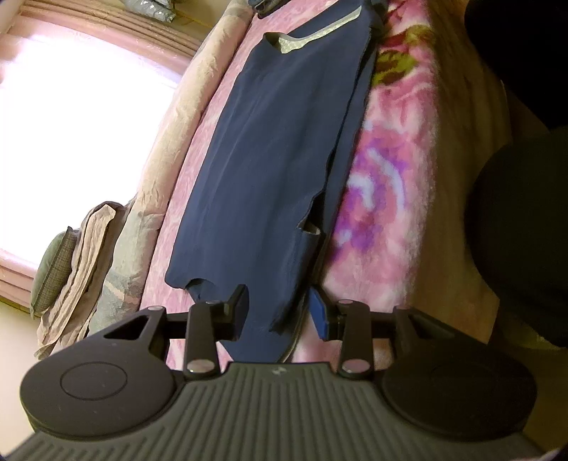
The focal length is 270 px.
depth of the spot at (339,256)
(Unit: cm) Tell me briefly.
Roughly 14.8 cm.

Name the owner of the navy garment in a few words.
Can't tell from the photo.

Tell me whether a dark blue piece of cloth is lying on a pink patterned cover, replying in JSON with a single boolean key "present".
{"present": true}

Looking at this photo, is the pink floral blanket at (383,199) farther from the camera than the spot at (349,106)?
nope

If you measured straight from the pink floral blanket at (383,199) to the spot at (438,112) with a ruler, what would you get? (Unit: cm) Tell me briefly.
Roughly 6.5 cm.

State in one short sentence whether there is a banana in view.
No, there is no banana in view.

